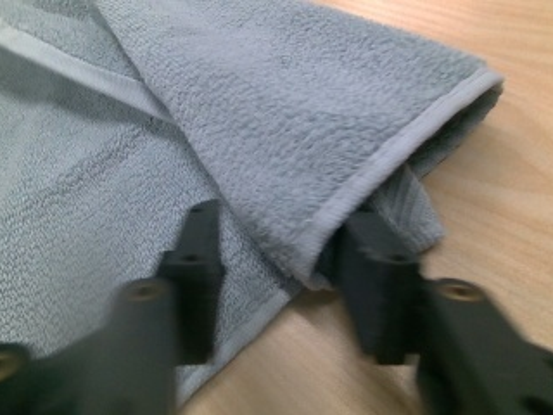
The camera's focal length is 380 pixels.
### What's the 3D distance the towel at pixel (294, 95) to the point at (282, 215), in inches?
Around 1.5 inches

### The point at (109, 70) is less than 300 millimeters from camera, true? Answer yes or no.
Yes

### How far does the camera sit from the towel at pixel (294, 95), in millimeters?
Around 107 millimeters

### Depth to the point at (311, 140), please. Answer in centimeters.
Around 9.5 centimeters

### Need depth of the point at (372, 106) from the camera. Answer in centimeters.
Around 9.7 centimeters

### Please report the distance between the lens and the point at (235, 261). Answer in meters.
Around 0.100 meters

